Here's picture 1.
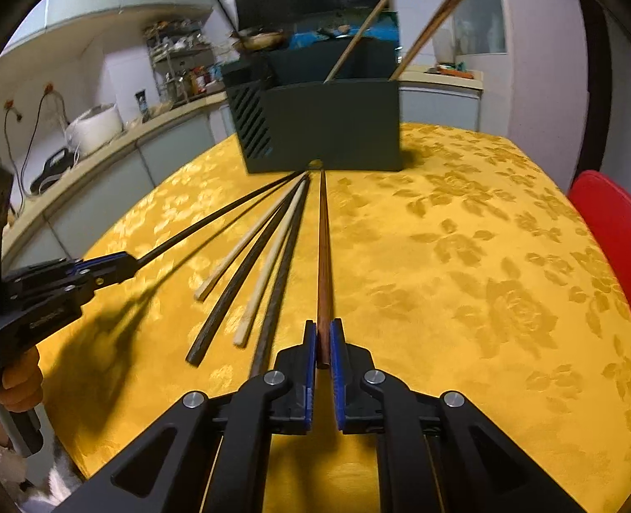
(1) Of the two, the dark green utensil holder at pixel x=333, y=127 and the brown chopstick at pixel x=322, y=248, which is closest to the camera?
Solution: The brown chopstick.
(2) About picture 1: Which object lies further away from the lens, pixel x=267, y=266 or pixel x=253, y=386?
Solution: Pixel x=267, y=266.
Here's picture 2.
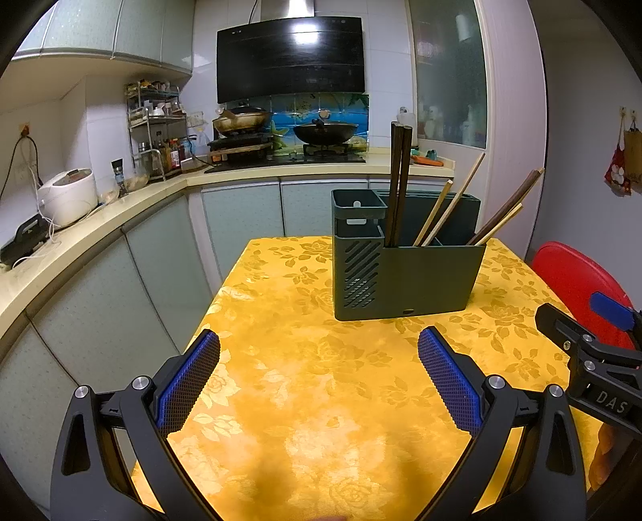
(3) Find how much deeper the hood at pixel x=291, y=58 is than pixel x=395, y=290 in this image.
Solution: 0.694 m.
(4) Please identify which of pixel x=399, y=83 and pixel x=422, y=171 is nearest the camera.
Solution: Pixel x=422, y=171.
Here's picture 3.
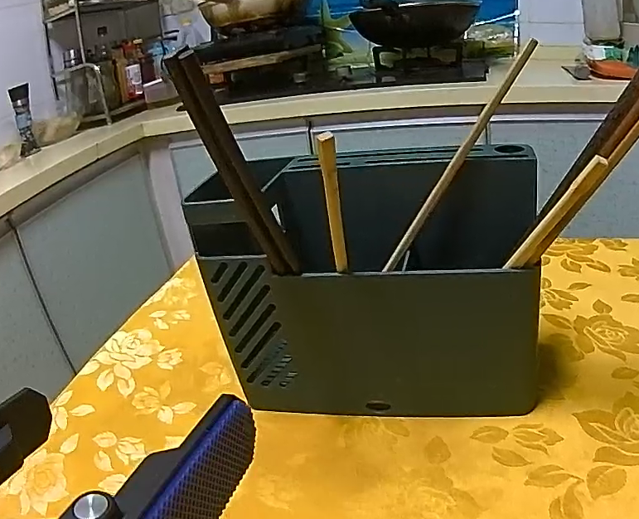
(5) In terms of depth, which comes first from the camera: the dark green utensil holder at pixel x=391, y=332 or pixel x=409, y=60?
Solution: The dark green utensil holder at pixel x=391, y=332.
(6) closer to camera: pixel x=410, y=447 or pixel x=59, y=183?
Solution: Pixel x=410, y=447.
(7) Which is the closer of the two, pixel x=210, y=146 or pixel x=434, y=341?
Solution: Pixel x=210, y=146.
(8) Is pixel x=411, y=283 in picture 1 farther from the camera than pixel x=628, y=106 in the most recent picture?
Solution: No.
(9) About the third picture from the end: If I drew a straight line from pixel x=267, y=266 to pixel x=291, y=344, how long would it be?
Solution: 0.066 m.
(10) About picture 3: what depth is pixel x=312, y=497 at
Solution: 0.289 m.
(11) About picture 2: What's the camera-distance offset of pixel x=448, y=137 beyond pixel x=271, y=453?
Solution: 0.755 m.
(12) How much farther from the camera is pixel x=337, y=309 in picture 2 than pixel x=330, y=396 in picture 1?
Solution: 0.215 m.
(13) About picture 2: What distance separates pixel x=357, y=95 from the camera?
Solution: 1.222 m.
